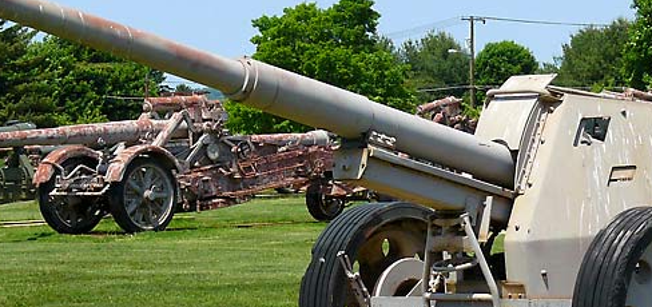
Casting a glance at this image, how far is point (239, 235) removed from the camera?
33509mm

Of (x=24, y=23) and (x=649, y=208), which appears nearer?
(x=24, y=23)

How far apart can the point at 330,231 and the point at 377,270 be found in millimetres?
452

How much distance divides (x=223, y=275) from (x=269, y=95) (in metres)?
14.8

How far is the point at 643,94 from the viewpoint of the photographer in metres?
10.6

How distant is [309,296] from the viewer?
10018mm

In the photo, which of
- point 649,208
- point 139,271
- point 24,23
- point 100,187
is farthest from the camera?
point 100,187

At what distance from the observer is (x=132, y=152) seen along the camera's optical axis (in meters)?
35.1

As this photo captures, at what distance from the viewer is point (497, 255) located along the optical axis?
1017 centimetres

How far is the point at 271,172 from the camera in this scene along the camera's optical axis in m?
39.0

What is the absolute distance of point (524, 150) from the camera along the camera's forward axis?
384 inches

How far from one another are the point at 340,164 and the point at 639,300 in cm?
166

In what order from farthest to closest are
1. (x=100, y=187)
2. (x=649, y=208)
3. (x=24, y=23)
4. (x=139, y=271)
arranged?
(x=100, y=187)
(x=139, y=271)
(x=649, y=208)
(x=24, y=23)

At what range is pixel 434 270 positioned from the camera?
984 cm

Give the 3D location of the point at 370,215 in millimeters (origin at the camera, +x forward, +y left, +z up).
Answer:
(10214, -242, -335)

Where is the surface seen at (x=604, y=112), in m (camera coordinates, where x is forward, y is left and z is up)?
(10.01, -1.48, 0.22)

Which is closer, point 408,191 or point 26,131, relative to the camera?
point 408,191

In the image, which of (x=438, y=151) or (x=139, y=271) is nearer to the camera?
(x=438, y=151)

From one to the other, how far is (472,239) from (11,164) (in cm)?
3380

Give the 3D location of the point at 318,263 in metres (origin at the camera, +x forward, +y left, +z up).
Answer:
(10.04, 0.04, -0.59)

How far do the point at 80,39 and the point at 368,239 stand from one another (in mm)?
2745

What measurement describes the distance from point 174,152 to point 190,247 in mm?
7112

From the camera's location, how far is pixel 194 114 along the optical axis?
3751 centimetres
